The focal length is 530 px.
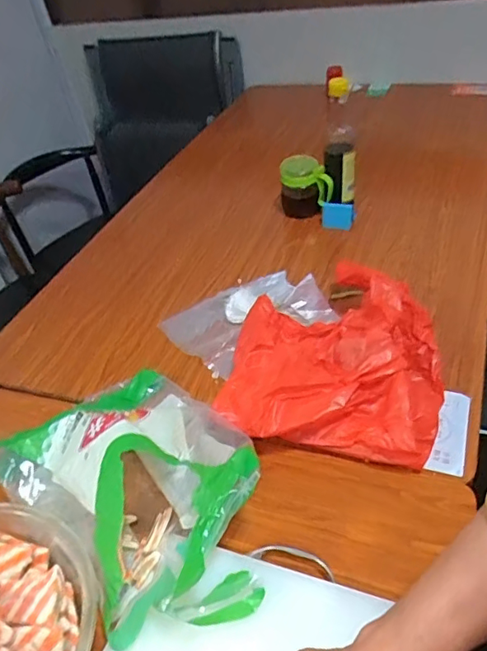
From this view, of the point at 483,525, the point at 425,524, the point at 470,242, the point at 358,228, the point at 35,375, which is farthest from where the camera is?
the point at 358,228

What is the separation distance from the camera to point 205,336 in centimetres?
85.6

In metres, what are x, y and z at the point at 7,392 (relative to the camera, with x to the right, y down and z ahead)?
(-0.362, 0.103, 0.824)

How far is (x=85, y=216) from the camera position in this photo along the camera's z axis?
6.790 ft

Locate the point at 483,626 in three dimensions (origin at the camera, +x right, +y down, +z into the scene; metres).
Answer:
(0.151, 0.189, 0.323)

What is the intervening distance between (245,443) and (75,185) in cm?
166.2

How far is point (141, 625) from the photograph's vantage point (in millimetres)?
499

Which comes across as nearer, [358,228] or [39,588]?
[39,588]

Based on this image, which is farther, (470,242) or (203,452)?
(470,242)

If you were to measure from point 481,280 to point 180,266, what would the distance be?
2.041 feet

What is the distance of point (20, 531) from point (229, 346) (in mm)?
388

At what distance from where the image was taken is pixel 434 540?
22.23 inches

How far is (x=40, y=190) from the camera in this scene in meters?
1.931

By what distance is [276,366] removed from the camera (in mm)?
703

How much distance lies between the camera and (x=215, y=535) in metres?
0.495

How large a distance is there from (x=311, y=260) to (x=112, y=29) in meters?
1.278

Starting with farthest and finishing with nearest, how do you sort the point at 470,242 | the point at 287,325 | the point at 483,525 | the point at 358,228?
1. the point at 358,228
2. the point at 470,242
3. the point at 287,325
4. the point at 483,525

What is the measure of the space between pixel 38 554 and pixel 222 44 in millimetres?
1677

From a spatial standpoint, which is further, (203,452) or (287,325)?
(287,325)

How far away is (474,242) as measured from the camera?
3.320 feet

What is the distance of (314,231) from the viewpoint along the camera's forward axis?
103.5cm

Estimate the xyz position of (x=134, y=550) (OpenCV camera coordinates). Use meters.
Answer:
(-0.123, 0.254, 0.594)

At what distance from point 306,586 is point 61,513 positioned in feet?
0.870
